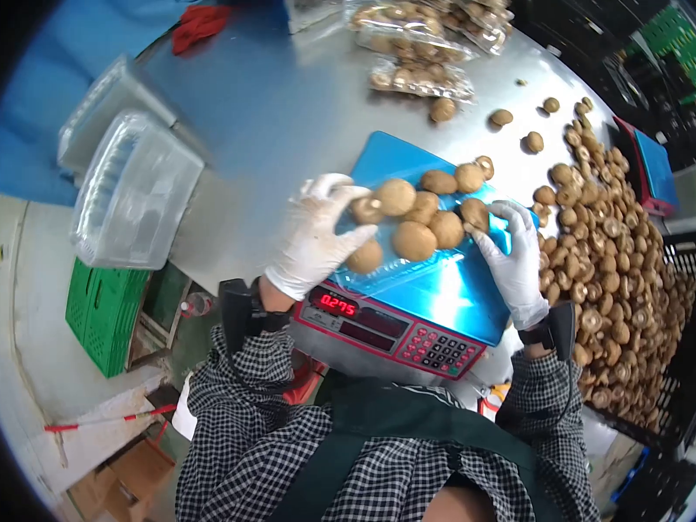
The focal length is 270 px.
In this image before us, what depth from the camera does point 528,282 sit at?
0.261 m

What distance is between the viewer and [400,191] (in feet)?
0.984

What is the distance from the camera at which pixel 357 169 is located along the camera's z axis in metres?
0.342

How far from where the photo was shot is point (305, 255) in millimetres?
260

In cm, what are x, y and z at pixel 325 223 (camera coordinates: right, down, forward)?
(-2.2, -3.7, 26.5)

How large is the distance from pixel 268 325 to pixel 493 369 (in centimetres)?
42.4

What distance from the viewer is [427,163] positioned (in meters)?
0.328

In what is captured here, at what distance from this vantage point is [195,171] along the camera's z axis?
0.426 m

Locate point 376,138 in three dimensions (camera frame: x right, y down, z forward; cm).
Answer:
(3.6, -17.0, 34.3)

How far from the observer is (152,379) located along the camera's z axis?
39.61 inches

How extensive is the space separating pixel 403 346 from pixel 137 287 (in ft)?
2.870

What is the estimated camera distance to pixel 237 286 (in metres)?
0.237

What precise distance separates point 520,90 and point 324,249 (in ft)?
2.297

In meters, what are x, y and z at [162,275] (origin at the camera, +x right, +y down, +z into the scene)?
(-1.004, 0.072, 1.179)

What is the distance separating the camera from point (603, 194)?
40.2 centimetres

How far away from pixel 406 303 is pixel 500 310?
0.144m
